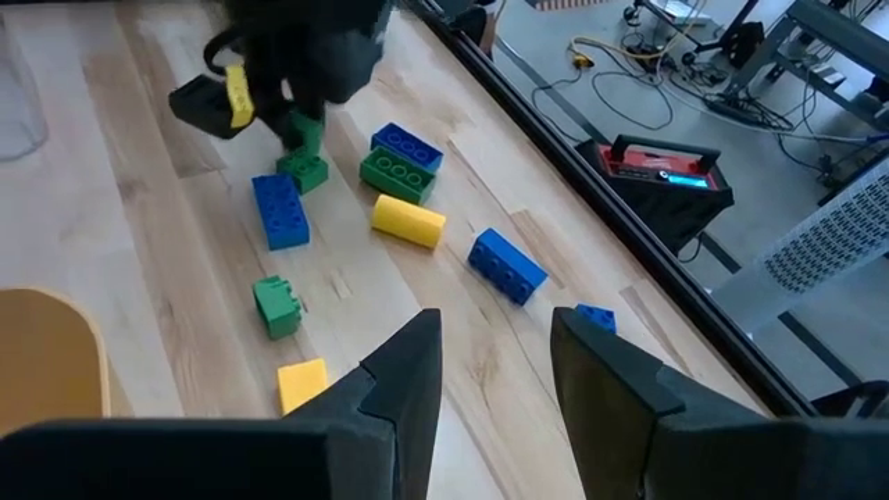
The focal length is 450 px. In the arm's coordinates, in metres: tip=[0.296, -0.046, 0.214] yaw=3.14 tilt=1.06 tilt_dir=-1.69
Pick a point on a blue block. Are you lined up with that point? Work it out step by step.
Blue block: at (497, 259)
Where the gripper would land if it went straight down: below the image
Error right in the image ~ 0.067 m
Error up in the image ~ 0.178 m
Image right, in the arm's axes = (cos(yaw), sin(yaw)) = (cos(3.14), sin(3.14)) = (-1.000, 0.002)
Image up, in the arm's axes = (-sin(yaw), cos(yaw)) = (-0.002, -1.000)
Move = error right * image right + error up * image up = 0.067 * (-1.000, 0.002) + 0.178 * (-0.002, -1.000) = (-0.067, -0.178) m
Target = tip + move = (0.296, -0.046) + (-0.067, -0.178) = (0.229, -0.224) m
Distance to move = sqrt((-0.067)**2 + (-0.178)**2) = 0.190 m
Lined up (within 0.02 m)? 0.190 >= 0.02, so no
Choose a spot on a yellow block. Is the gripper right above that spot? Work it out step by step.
Yellow block: at (403, 220)
Where the gripper would land if it went straight down: below the image
Error right in the image ~ -0.013 m
Error up in the image ~ 0.209 m
Image right, in the arm's axes = (cos(yaw), sin(yaw)) = (cos(3.14), sin(3.14)) = (-1.000, 0.002)
Image up, in the arm's axes = (-sin(yaw), cos(yaw)) = (-0.002, -1.000)
Move = error right * image right + error up * image up = -0.013 * (-1.000, 0.002) + 0.209 * (-0.002, -1.000) = (0.013, -0.209) m
Target = tip + move = (0.296, -0.046) + (0.013, -0.209) = (0.309, -0.255) m
Distance to move = sqrt(0.013**2 + (-0.209)**2) = 0.209 m
Lined up (within 0.02 m)? 0.209 >= 0.02, so no
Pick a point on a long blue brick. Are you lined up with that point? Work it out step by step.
Long blue brick: at (393, 138)
Where the gripper would land if it went straight down: below the image
Error right in the image ~ -0.031 m
Error up in the image ~ 0.314 m
Image right, in the arm's axes = (cos(yaw), sin(yaw)) = (cos(3.14), sin(3.14)) = (-1.000, 0.002)
Image up, in the arm's axes = (-sin(yaw), cos(yaw)) = (-0.002, -1.000)
Move = error right * image right + error up * image up = -0.031 * (-1.000, 0.002) + 0.314 * (-0.002, -1.000) = (0.030, -0.314) m
Target = tip + move = (0.296, -0.046) + (0.030, -0.314) = (0.326, -0.360) m
Distance to move = sqrt(0.030**2 + (-0.314)**2) = 0.315 m
Lined up (within 0.02 m)? 0.315 >= 0.02, so no
